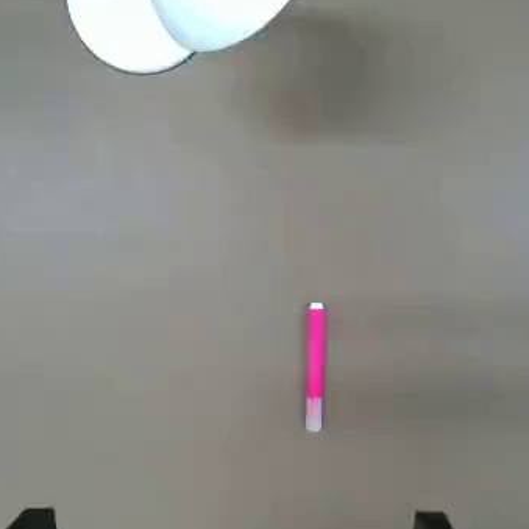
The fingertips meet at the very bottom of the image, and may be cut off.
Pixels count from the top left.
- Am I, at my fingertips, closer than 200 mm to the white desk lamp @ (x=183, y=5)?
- No
